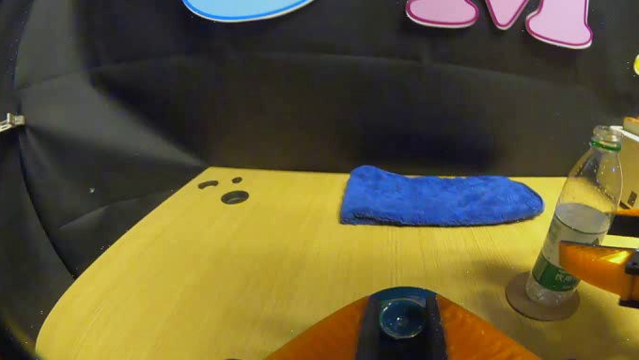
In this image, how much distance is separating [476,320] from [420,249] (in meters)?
0.291

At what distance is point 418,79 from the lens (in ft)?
1.488

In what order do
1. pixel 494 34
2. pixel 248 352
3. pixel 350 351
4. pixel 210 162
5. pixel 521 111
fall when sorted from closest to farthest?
pixel 350 351 → pixel 248 352 → pixel 494 34 → pixel 521 111 → pixel 210 162

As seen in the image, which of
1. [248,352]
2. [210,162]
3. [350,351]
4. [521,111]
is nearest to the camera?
[350,351]

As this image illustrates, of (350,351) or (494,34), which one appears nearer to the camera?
(350,351)

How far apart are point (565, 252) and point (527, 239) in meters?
0.203

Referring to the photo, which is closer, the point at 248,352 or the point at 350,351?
the point at 350,351

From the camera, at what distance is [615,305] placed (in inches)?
7.29

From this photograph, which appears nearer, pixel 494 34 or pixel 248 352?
pixel 248 352

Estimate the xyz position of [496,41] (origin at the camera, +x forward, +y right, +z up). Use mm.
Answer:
(382, 283, 265)

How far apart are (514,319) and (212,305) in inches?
12.87

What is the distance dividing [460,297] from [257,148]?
18.86 inches

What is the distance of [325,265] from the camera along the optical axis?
0.369 metres

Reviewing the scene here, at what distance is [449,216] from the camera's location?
0.425 metres

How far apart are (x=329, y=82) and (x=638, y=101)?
0.678 m

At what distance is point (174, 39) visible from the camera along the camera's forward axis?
1.506 ft

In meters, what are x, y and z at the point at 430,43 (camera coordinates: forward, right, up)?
(0.413, 0.170, 0.253)

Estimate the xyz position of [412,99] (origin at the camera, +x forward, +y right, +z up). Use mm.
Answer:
(478, 155, 159)

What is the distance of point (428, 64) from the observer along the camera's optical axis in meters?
0.435

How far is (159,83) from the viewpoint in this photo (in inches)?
20.53

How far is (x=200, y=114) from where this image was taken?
56.5cm

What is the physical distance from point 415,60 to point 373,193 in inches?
10.49

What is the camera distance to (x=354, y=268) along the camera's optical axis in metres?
0.358
